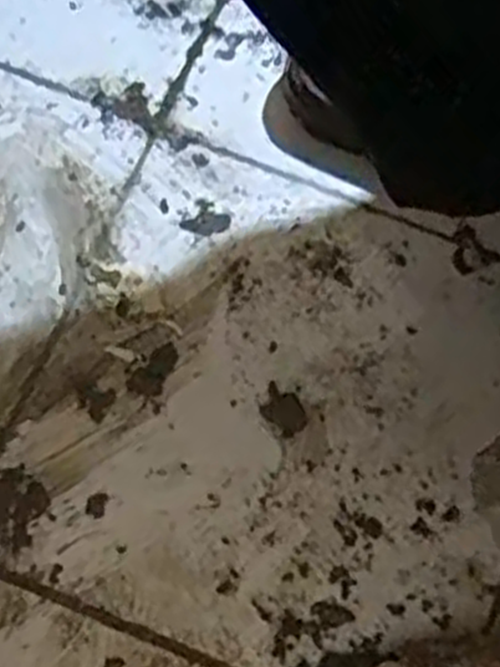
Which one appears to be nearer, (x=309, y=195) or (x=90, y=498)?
(x=90, y=498)

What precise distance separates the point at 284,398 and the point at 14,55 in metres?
0.297

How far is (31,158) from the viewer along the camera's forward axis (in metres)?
0.612

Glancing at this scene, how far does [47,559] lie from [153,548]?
6.1cm

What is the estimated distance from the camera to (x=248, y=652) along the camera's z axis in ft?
1.633

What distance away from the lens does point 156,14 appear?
668mm

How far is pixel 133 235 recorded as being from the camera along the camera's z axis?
1.950ft

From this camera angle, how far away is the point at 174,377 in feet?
1.845

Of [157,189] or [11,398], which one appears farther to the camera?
[157,189]

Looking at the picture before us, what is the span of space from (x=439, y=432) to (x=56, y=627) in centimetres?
25.3

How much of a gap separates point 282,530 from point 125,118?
0.953ft

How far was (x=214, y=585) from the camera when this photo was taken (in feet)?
1.680

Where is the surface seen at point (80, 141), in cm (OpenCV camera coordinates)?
(-11.1, -12.3, 62.1)

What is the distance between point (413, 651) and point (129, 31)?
0.443 metres

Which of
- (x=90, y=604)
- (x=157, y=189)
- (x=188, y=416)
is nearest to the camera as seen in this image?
(x=90, y=604)

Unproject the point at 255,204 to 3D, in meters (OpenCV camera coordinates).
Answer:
(0.003, -0.080, 0.611)

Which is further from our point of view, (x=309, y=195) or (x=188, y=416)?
(x=309, y=195)

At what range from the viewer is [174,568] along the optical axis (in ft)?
1.688

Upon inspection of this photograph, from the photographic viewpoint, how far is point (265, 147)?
0.634 meters

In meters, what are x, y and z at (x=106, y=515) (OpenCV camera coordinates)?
(-0.083, 0.105, 0.521)

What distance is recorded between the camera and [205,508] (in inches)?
20.82

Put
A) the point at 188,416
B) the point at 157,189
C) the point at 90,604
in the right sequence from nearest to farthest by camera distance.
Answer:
the point at 90,604
the point at 188,416
the point at 157,189

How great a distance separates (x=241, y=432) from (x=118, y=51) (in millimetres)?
276
